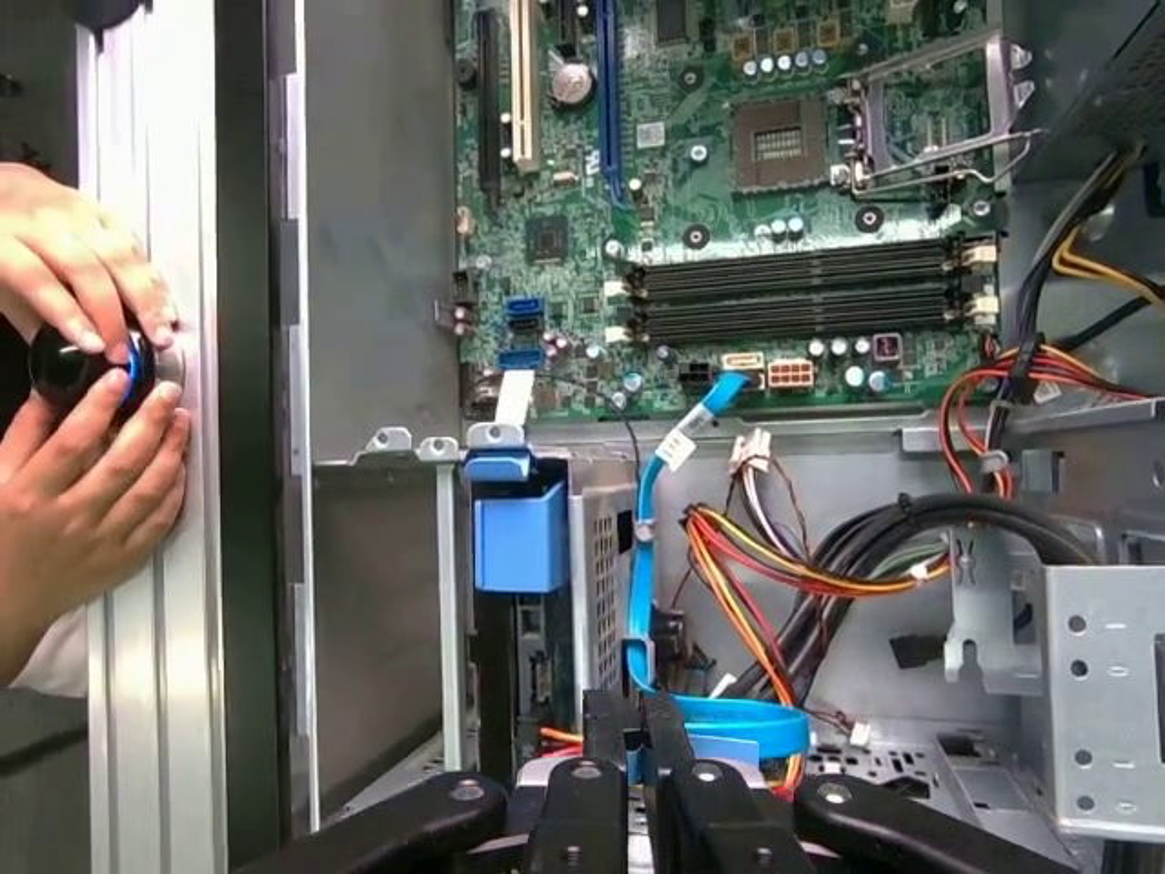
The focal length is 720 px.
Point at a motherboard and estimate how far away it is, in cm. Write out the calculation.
Pixel: (710, 186)
Opposite edges: (457, 210), (1003, 210)
Size in the image = 1003 - 457 = 546 px
Physical size ≈ 24.9 cm
Depth = focal length · physical size / size in the image = 720 · 24.9 / 546 = 32.8 cm
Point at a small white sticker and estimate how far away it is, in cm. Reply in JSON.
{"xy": [678, 447], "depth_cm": 28.5}
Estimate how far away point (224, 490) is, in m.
0.212
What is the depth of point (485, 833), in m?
0.100
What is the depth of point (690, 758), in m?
0.123
